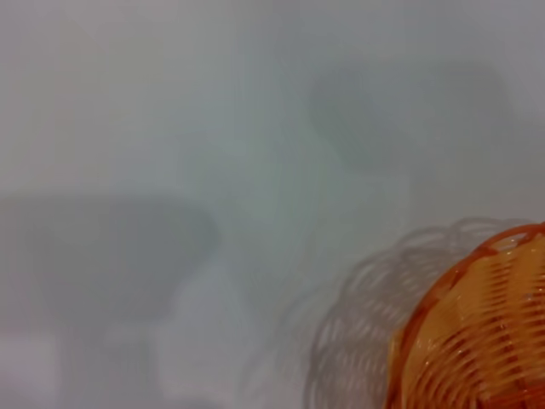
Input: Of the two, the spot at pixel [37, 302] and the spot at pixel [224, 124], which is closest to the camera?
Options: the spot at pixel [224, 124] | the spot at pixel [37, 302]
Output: the spot at pixel [37, 302]
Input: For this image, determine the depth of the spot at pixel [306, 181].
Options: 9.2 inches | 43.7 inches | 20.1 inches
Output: 9.2 inches
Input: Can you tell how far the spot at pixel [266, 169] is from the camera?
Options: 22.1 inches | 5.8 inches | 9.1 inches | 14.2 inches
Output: 9.1 inches
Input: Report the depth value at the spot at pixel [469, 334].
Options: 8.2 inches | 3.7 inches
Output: 8.2 inches
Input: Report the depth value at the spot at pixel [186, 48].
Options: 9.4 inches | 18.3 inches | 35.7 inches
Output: 9.4 inches
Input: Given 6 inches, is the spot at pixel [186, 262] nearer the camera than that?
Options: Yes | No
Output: No
